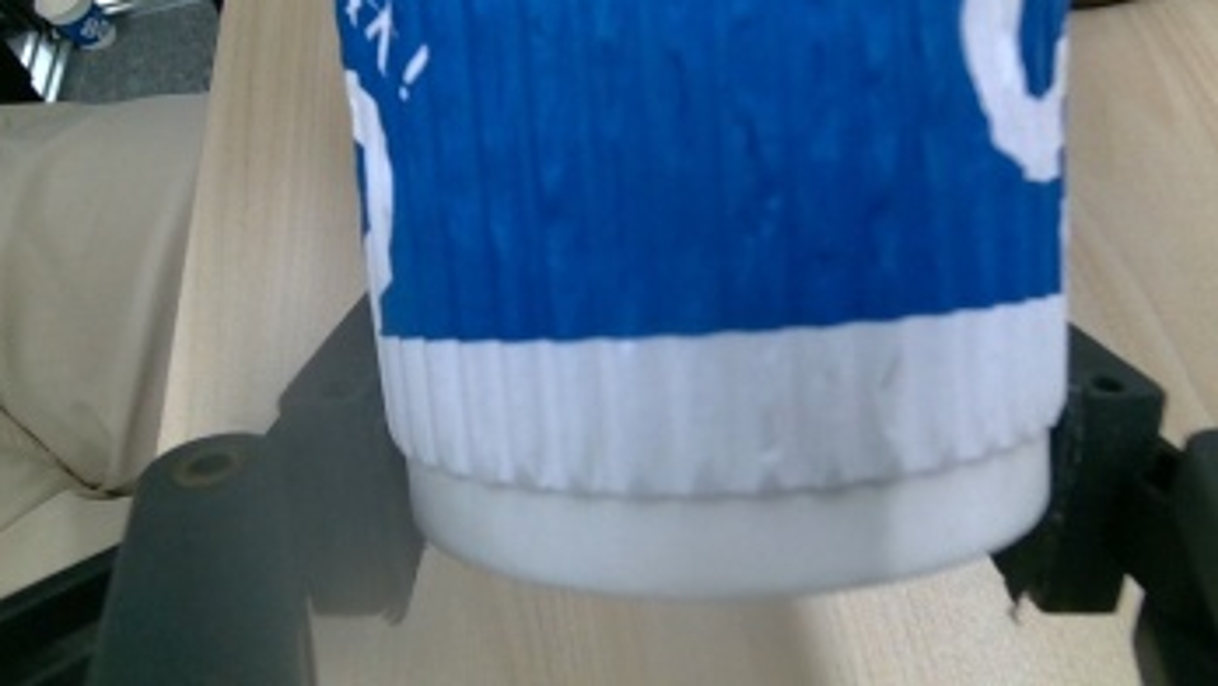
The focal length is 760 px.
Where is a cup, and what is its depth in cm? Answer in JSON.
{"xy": [705, 68], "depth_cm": 5.6}
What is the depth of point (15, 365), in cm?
29.9
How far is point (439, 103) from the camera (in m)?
0.062
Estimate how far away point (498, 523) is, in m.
0.065
